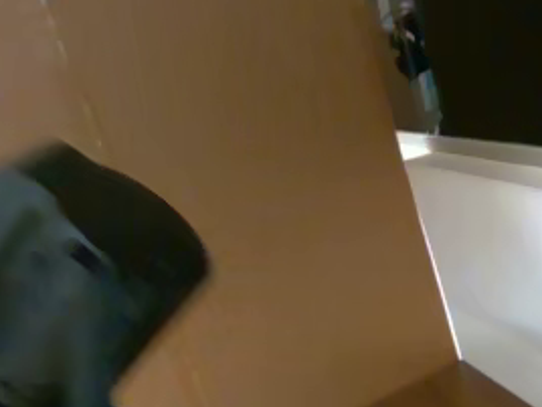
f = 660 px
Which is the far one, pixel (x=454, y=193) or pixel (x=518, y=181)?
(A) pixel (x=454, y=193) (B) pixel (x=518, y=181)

A

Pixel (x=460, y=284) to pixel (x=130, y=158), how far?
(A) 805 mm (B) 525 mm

B

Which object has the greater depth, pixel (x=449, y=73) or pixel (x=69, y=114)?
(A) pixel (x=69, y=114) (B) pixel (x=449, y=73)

B

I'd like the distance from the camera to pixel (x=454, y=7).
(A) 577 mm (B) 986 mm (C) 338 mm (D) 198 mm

B

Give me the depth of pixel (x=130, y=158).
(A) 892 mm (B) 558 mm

A

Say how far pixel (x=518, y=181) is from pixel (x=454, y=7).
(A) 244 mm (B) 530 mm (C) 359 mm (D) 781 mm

C

